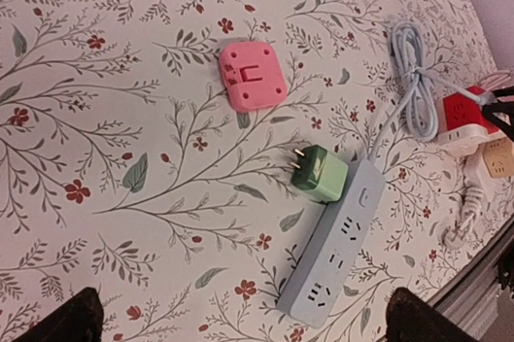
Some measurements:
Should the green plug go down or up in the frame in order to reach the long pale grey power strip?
down
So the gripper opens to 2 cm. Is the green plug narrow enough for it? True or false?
False
